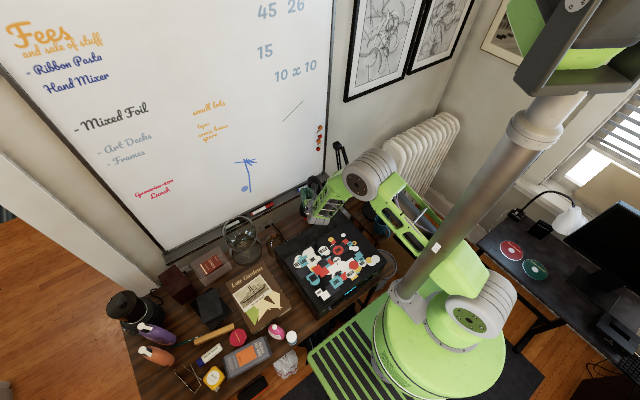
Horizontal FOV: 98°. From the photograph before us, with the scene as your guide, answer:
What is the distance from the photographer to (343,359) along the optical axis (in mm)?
1346

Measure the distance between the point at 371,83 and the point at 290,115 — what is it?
1.623 feet

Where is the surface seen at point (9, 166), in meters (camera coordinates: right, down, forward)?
(-0.842, -0.091, 0.752)

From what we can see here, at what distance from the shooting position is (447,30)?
59.65 inches

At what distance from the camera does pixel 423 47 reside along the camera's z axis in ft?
4.888

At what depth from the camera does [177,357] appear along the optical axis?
115.1cm

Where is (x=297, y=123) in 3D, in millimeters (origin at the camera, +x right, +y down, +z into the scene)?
(-106, -359, 1302)

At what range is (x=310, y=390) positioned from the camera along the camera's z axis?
66.48 inches

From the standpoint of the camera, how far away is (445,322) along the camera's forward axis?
729 mm

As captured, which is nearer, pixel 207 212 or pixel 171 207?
pixel 171 207

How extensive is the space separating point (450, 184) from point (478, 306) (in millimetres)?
1864

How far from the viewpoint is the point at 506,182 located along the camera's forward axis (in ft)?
1.351

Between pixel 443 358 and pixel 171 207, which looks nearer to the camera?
pixel 443 358

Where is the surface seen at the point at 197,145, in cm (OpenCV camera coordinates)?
(-46.9, -20.9, 106.3)

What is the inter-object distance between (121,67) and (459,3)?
1.564m

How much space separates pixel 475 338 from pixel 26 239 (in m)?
3.160

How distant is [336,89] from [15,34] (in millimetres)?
1046

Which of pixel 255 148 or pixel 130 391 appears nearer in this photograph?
pixel 255 148

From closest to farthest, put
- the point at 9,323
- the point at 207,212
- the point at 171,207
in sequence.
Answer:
the point at 171,207
the point at 207,212
the point at 9,323

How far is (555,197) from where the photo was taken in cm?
167.5

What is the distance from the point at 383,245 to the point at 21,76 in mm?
2016

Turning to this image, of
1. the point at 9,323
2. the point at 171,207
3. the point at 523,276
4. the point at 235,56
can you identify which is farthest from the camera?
the point at 9,323

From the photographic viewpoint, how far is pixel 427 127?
1.814 metres
